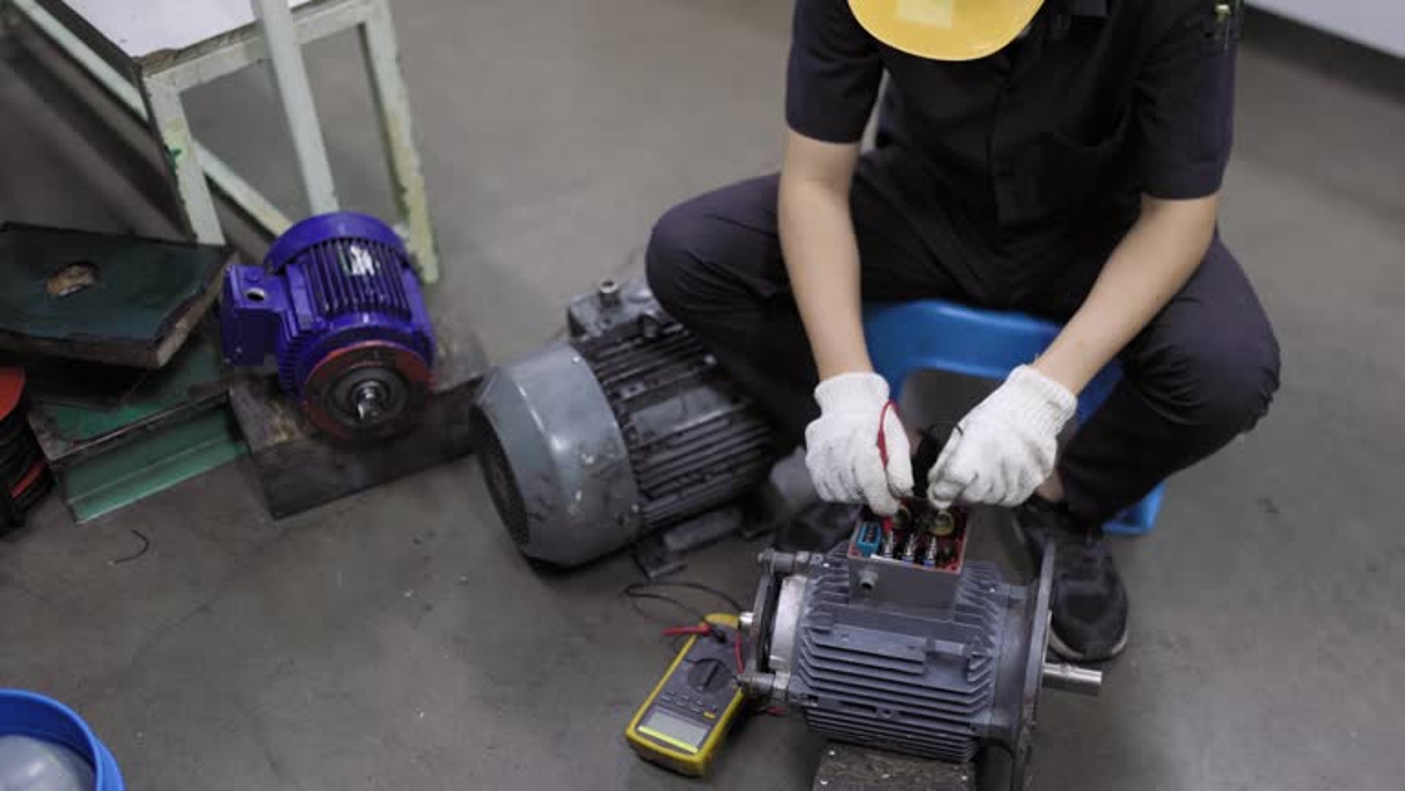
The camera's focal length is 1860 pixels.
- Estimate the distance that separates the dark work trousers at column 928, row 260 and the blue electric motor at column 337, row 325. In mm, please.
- approximately 701 millimetres
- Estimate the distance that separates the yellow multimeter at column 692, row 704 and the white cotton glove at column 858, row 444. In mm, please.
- approximately 372 millimetres
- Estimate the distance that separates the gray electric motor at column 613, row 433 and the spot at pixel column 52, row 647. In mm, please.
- approximately 709 millimetres
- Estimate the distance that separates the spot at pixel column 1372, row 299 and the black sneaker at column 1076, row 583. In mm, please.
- approximately 792 millimetres
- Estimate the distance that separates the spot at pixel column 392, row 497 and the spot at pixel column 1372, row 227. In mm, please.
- approximately 1523 millimetres
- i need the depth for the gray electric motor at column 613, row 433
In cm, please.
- approximately 212.3 centimetres
